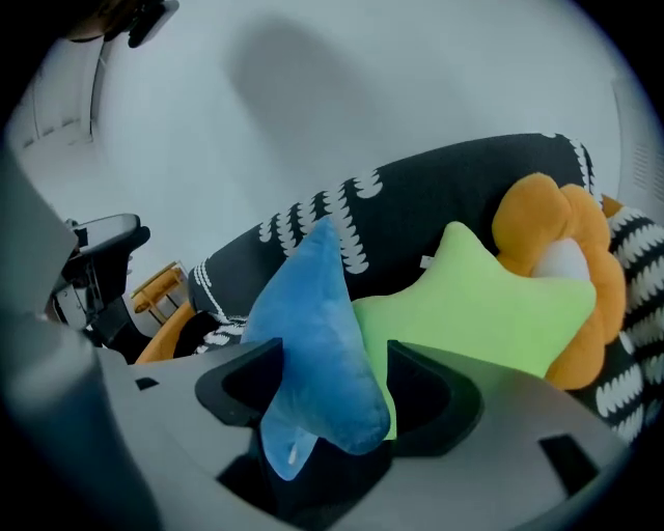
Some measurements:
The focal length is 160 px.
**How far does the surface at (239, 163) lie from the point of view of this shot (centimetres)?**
Around 37.0 cm.

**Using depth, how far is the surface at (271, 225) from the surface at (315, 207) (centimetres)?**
Around 12.3 cm.

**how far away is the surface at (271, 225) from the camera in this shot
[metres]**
Around 0.335 m.

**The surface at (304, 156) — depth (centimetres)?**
Around 32.0 cm.

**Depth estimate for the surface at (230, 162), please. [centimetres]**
Around 37.6 cm.

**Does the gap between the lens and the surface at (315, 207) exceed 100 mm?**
Yes.

